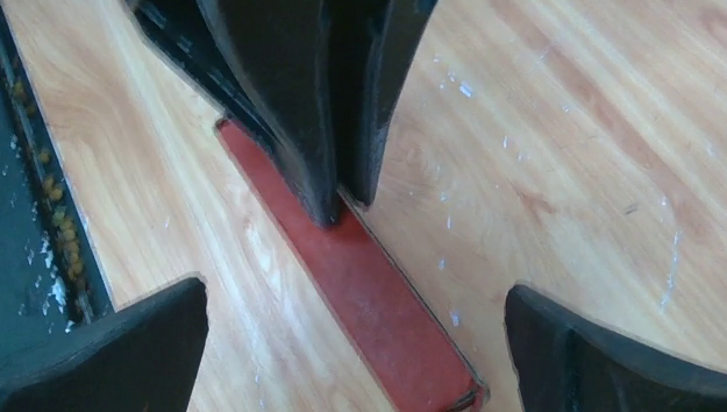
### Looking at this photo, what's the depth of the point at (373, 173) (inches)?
5.8 inches

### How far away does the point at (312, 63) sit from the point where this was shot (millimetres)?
96 millimetres

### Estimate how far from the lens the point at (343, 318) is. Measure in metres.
0.149 metres

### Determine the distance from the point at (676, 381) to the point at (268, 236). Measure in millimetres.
203 millimetres

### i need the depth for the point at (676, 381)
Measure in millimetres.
70 millimetres

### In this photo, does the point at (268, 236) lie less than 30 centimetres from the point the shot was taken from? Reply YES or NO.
YES

